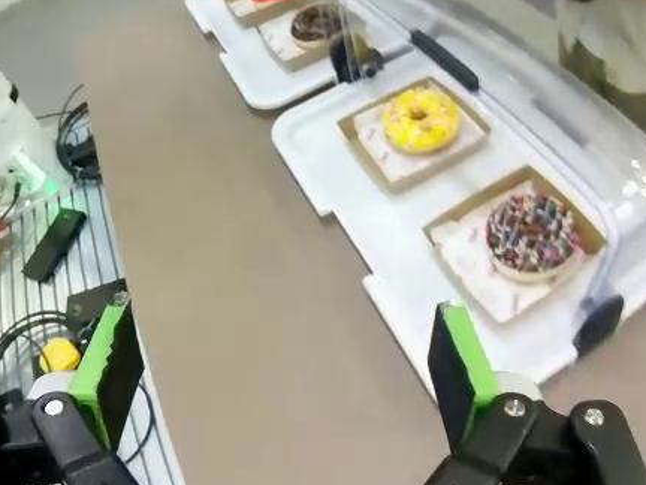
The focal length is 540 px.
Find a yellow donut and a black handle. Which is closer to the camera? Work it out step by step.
Yellow donut: pixel (423, 117), depth ≈ 64.5 cm
Black handle: pixel (440, 56), depth ≈ 43.6 cm
Compare the depths: 43.6 < 64.5
Closer: black handle
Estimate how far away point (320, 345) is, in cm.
51.1
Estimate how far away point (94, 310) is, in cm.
79.0
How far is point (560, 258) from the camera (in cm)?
44.6
